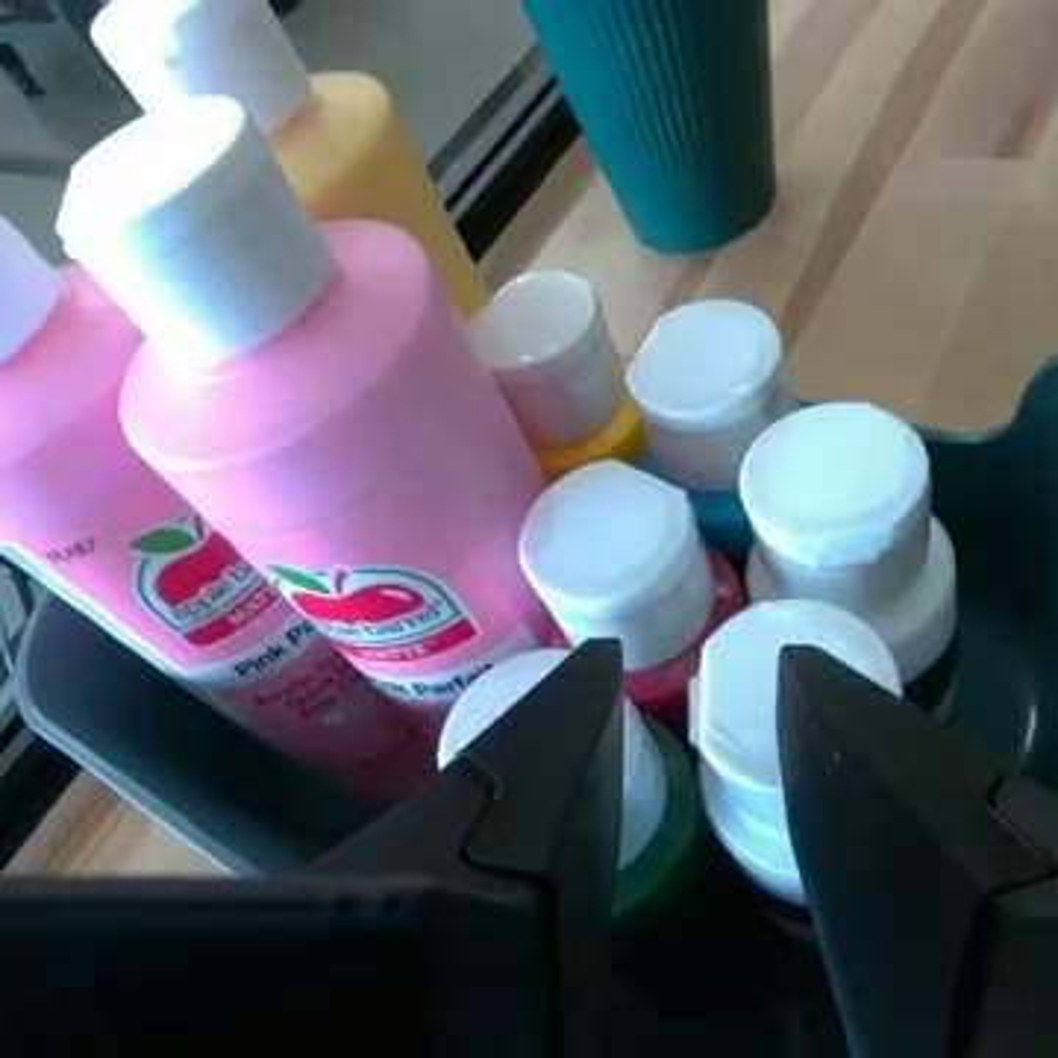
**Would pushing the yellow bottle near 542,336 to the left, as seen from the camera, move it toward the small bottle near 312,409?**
yes

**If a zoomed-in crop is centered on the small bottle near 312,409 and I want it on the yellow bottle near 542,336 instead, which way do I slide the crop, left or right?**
right

